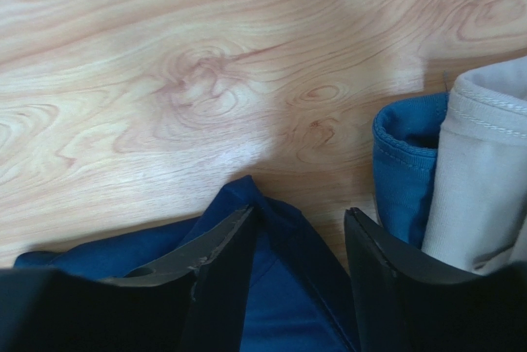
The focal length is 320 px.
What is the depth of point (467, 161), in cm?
10.9
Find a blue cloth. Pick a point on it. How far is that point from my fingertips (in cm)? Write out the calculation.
Where the fingertips would meet: at (298, 211), depth ≈ 14.9 cm
Blue cloth: at (406, 122), depth ≈ 12.9 cm
Ahead = object depth − fingertip depth = 12.9 − 14.9 = -2.0 cm
Right of the fingertips ≈ 4.5 cm
Down from the fingertips ≈ -3.9 cm
Distance = √(ahead² + right² + down²) = √((-2.0)² + 4.5² + (-3.9)²) = 6.3 cm
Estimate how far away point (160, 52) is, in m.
0.136
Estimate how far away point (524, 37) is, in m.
0.121
